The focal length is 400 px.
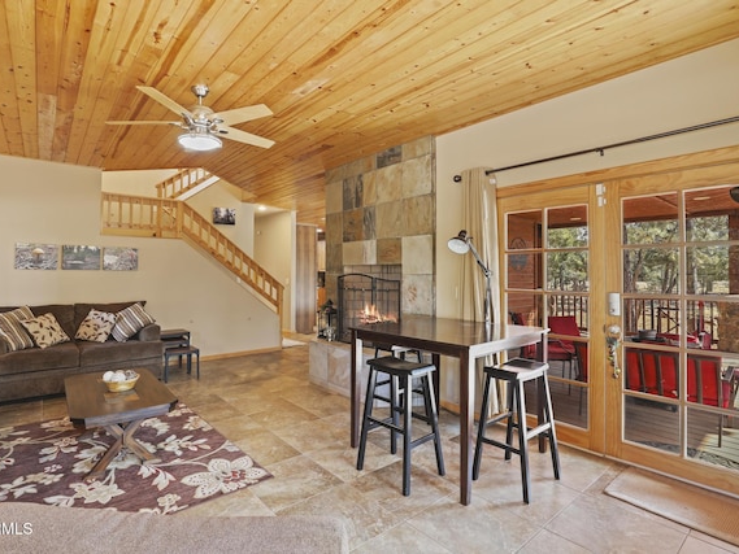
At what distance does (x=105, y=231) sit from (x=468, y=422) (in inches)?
224

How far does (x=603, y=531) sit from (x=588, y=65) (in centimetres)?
289

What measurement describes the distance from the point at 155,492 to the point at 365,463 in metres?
1.38

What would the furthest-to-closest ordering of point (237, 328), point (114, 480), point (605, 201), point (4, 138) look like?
1. point (237, 328)
2. point (4, 138)
3. point (605, 201)
4. point (114, 480)

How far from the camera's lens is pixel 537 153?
3.38 metres

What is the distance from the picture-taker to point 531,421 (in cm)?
351

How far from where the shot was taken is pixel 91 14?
2.19 metres

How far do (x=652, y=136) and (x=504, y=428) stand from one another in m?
2.52

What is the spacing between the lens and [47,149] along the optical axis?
4.67 meters

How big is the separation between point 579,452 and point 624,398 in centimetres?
54

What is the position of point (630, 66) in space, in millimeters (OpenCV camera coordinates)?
(1784, -1441, 2810)

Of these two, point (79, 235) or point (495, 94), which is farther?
point (79, 235)

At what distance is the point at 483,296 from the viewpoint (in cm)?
359

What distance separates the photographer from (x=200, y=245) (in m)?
6.53

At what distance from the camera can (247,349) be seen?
269 inches

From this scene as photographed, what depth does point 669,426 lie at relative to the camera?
2795mm

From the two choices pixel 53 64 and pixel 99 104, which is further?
pixel 99 104

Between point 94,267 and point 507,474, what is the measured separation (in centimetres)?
571

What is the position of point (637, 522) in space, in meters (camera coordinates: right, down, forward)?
(1.48, 1.37, 2.28)

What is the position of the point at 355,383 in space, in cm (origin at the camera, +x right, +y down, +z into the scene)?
(-12, 83, 313)

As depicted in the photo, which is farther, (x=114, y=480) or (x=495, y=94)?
(x=495, y=94)

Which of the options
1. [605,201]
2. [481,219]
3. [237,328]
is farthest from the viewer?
[237,328]

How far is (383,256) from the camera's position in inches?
186
